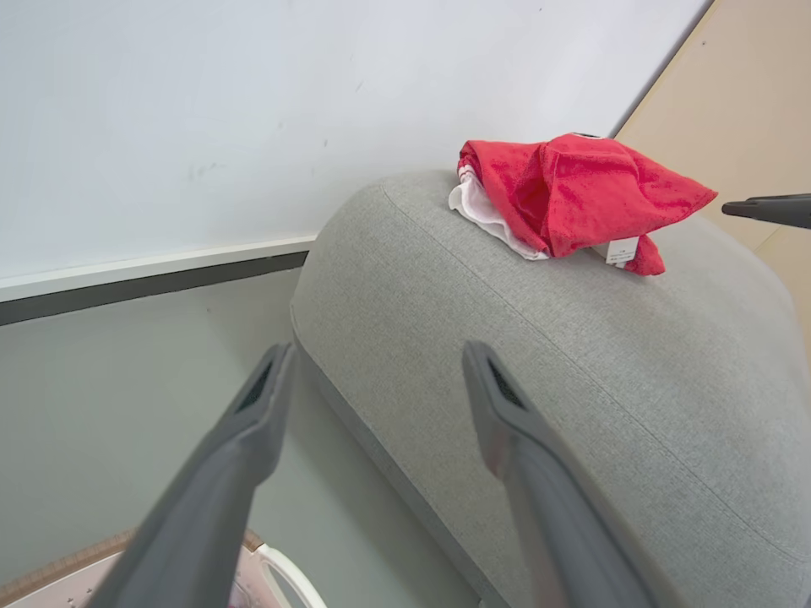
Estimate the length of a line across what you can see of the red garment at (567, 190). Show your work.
Actual size ≈ 20.4 cm
Edges: (468, 141), (650, 232)
Size in pixels = √((650 − 468)² + (232 − 141)²) = 203 px
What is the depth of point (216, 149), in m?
0.532
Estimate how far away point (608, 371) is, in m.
0.333
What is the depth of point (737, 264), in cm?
58.1
